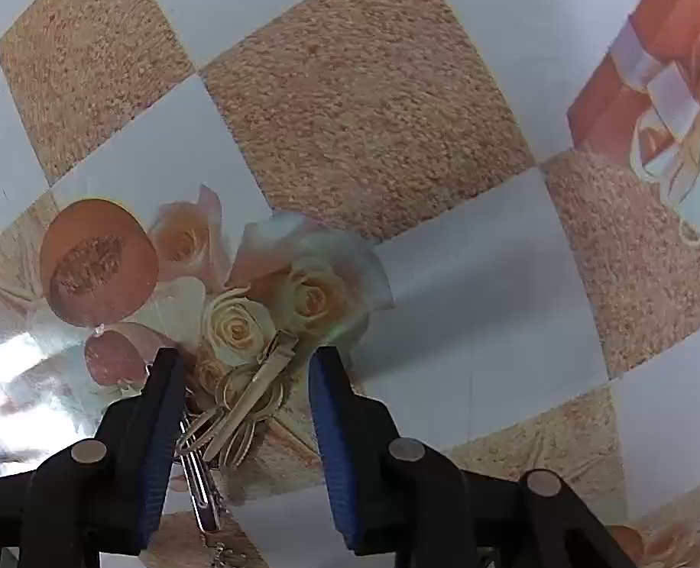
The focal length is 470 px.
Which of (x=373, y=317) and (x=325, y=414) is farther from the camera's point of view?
(x=373, y=317)

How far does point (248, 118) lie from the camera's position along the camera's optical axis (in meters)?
0.115

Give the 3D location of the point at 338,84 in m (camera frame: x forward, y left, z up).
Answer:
(0.109, 0.001, 0.049)

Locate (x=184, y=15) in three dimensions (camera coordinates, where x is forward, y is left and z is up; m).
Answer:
(0.109, 0.043, 0.074)

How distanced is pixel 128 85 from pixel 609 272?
14.3cm

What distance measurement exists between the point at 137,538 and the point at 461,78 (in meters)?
0.116

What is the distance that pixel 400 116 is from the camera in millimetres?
109

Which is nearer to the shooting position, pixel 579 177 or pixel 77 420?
pixel 579 177

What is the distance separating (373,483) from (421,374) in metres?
0.050

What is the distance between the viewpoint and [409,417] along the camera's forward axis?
13.1cm

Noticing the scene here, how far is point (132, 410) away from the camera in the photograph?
0.088 m

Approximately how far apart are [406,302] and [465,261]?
0.060 ft

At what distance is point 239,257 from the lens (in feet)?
0.412

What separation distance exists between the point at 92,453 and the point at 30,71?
129mm

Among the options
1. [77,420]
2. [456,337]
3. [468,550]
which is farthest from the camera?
[77,420]

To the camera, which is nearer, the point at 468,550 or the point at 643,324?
the point at 468,550

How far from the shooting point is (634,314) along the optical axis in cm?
11.2

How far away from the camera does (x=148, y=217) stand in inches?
4.99

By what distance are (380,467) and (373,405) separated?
0.059 ft

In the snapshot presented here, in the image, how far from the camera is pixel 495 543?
76 millimetres

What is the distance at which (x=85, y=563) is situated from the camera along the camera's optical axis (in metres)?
0.051

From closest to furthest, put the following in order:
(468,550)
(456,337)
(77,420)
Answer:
1. (468,550)
2. (456,337)
3. (77,420)

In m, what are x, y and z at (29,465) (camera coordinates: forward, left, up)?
(0.173, 0.145, -0.091)
